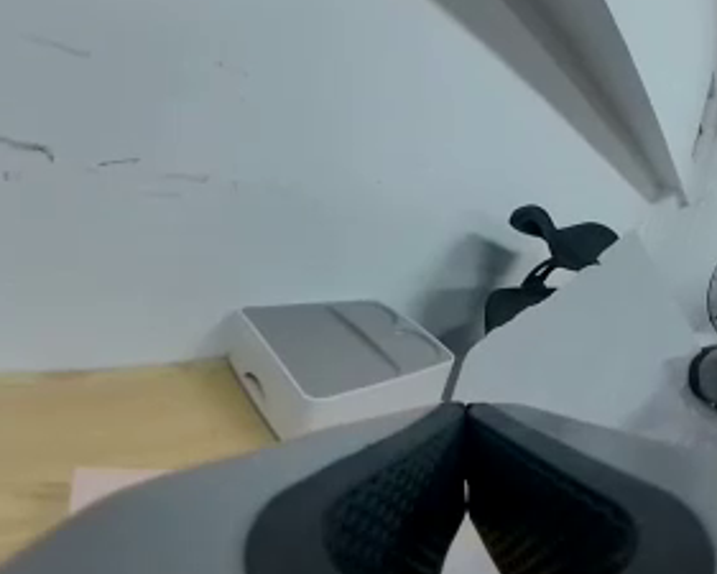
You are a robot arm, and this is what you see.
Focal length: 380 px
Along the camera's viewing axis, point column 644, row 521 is 0.046 m out.
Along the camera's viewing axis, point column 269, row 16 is 0.400 m out.
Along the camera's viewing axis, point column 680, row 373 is 0.136 m out.
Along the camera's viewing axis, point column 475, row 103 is 0.657 m out.
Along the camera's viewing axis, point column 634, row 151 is 1.362 m out.
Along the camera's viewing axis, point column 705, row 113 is 1.653 m out.
